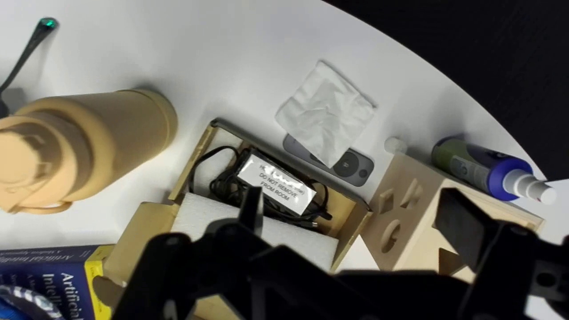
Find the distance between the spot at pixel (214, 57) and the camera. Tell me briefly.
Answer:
Roughly 446 mm from the viewpoint.
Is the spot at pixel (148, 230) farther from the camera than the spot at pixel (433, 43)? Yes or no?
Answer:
no
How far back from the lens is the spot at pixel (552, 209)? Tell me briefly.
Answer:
Around 540 mm.
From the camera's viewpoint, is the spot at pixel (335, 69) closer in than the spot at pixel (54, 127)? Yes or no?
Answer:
no
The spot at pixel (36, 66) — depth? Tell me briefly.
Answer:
It's roughly 437 mm from the lens.
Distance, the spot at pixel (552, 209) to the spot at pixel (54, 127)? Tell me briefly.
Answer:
roughly 686 mm
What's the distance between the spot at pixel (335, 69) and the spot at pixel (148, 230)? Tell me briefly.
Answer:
approx 336 mm
